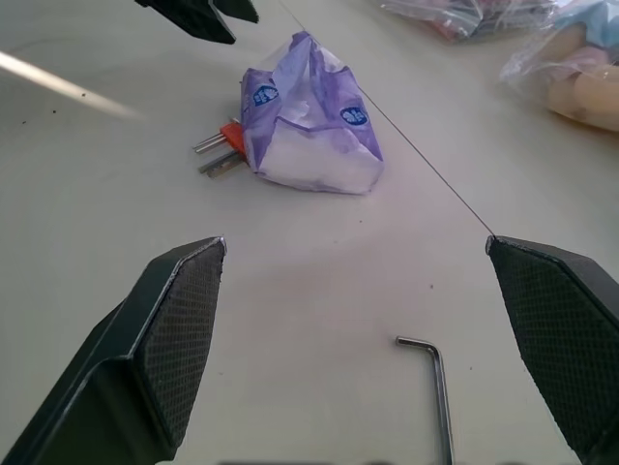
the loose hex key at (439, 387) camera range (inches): 8.2
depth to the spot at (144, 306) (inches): 2.6
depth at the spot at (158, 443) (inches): 2.6
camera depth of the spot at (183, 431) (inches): 2.8
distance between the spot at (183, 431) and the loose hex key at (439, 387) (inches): 6.8
